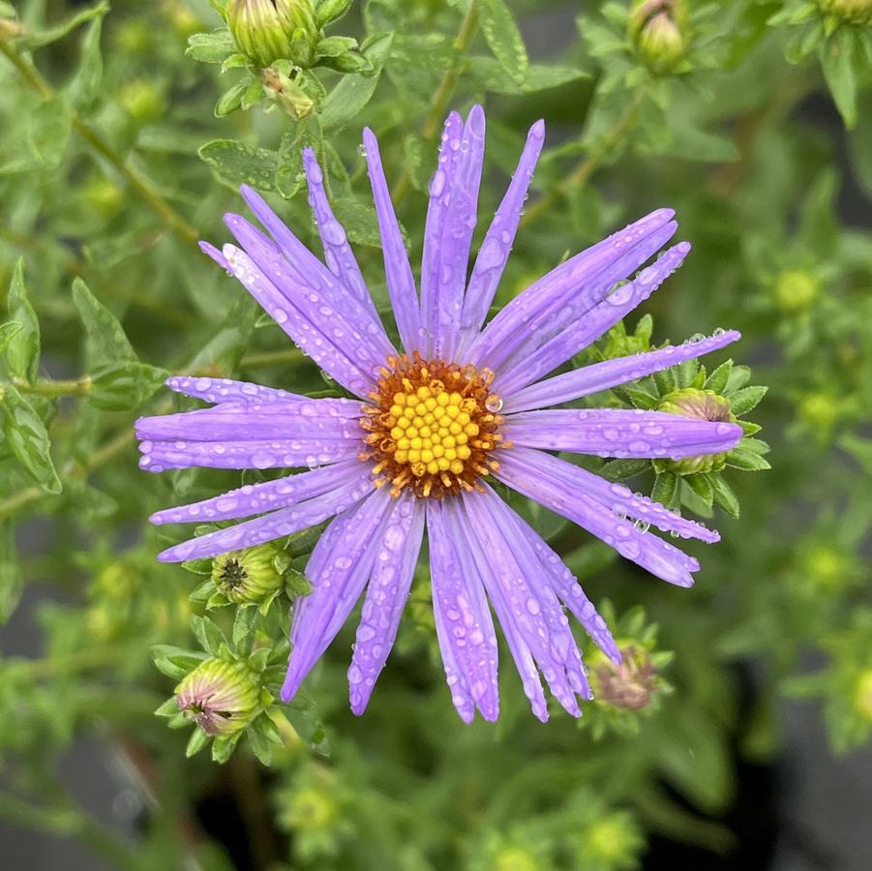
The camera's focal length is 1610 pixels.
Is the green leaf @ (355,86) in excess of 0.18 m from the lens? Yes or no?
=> no
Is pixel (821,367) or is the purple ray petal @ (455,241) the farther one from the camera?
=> pixel (821,367)
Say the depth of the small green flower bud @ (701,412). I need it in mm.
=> 96 mm
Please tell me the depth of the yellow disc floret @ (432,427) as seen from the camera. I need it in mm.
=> 109 mm
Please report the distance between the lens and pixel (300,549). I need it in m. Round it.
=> 0.10 m
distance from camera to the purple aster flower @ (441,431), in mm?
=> 108 mm
